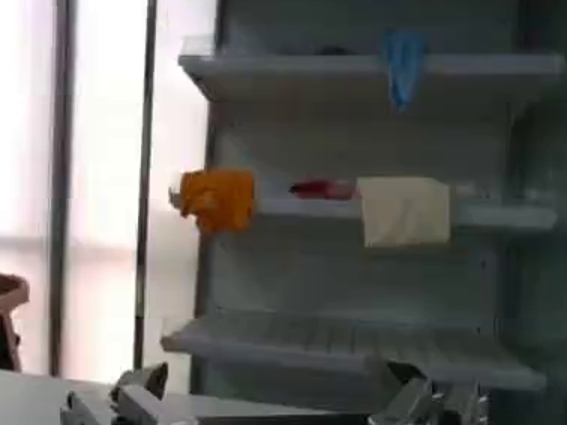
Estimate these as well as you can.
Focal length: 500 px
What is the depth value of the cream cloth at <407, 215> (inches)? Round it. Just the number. 44
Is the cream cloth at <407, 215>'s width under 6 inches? no
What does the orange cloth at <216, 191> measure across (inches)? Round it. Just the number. 7
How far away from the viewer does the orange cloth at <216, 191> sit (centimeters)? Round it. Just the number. 118
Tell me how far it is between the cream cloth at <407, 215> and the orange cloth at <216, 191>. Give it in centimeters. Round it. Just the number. 44
